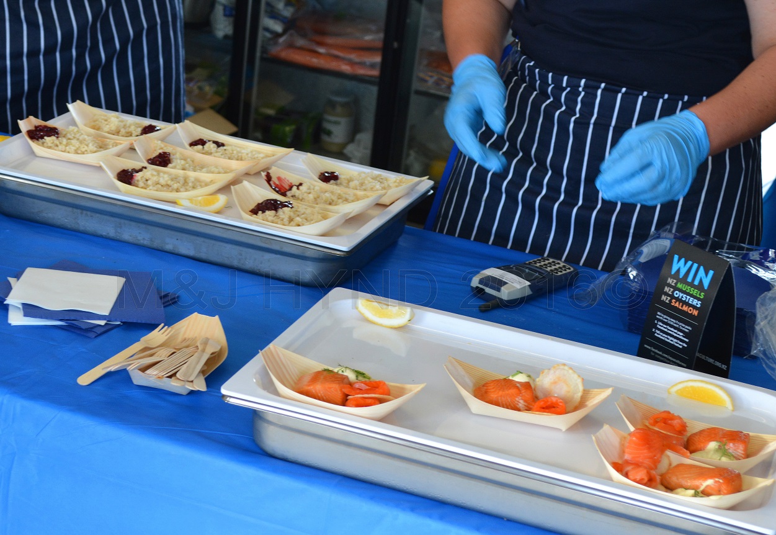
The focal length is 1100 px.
1. Does the blue nitrile glove at pixel x=655, y=161 measure less than 60 millimeters from side to side?
No.
2. Guess how far the pile of wooden forks is from the lens. Use mm. Tell me briefly.
Roughly 982 millimeters from the viewpoint.
3. Can you measure the white paper napkin at pixel x=66, y=290 to the blue nitrile glove at pixel x=655, y=161 in mm? Tell me briefly.
Straight line: 640 millimeters.
